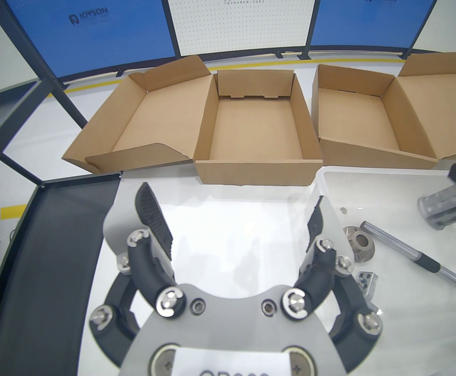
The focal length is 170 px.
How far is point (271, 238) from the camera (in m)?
0.275
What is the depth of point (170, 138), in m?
0.328
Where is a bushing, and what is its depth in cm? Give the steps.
Pixel: (357, 241)
Edges: (355, 226), (367, 261)
Span in the image = sqrt((367 - 355)^2 + (261 - 226)^2) = 37 px
Actual span: about 5.4 cm
Depth = focal length * actual span / span in the image = 170 * 5.4 / 37 = 24.8 cm
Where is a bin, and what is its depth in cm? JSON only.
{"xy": [320, 173], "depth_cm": 23.1}
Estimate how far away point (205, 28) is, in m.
1.467
